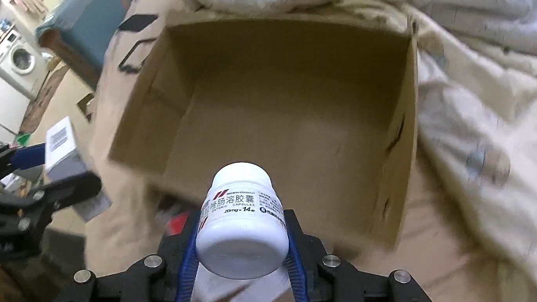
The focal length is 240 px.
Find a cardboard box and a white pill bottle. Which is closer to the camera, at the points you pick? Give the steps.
Cardboard box: pixel (284, 104), depth ≈ 29.8 cm
White pill bottle: pixel (243, 229), depth ≈ 8.4 cm
Depths: 8.4 < 29.8
Closer to the camera: white pill bottle
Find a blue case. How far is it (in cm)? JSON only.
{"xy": [96, 2], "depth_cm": 45.5}
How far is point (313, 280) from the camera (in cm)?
6.9
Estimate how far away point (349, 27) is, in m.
0.186
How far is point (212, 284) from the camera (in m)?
0.226
